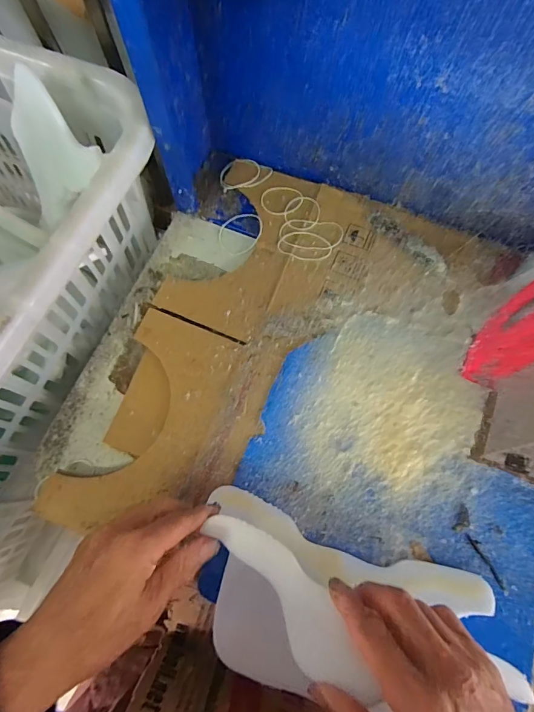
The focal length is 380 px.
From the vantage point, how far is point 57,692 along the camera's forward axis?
0.228 metres

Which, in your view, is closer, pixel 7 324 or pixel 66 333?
pixel 7 324

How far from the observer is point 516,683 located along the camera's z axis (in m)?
0.274

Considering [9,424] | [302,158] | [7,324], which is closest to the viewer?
[7,324]

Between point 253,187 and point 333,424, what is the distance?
1.077 ft

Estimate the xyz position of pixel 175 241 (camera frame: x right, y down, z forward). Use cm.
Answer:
(-11.8, -14.8, 49.8)

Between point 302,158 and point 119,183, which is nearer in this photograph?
point 119,183

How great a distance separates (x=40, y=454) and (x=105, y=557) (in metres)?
0.208

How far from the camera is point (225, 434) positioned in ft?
1.336

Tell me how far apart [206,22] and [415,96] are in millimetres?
224

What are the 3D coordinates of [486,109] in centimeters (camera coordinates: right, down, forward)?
(20.3, -22.8, 35.6)

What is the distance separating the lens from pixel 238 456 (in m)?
0.399

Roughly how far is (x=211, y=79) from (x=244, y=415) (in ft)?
1.274

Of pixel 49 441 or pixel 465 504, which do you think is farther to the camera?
pixel 49 441

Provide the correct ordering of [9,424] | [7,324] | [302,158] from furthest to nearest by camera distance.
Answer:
[302,158] → [9,424] → [7,324]

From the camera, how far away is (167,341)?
1.454ft

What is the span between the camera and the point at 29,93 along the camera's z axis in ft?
1.372

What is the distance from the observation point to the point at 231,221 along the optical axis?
1.656ft

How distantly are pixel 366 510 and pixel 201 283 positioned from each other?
31.1 centimetres

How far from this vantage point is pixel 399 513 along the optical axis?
379 mm

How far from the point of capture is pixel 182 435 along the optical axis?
0.408 metres

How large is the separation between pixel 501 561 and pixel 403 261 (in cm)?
33.4

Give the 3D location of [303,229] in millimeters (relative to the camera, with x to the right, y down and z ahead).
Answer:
(46, -160, 488)
